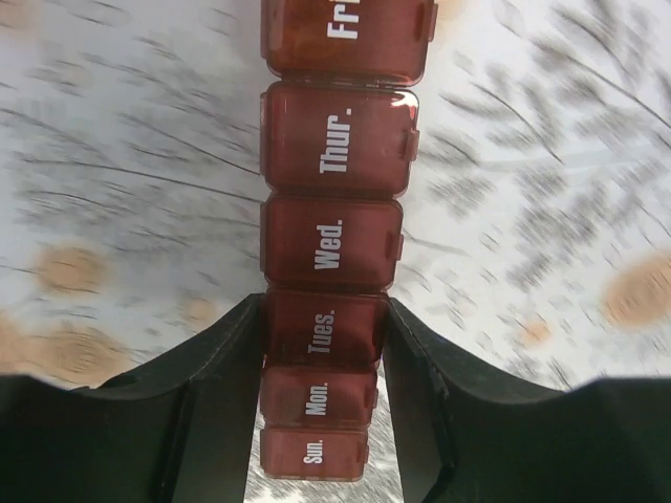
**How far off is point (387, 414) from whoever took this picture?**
Looks like 7.8 in.

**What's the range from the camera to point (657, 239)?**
Approximately 6.7 in.

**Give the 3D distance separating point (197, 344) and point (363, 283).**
The distance is about 2.0 in.

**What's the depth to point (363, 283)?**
Roughly 4.8 in.

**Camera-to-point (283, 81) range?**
3.9 in, roughly.

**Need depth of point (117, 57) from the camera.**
Approximately 4.6 in.

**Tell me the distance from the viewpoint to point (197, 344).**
3.8 in.

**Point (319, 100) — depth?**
About 3.9 in from the camera.

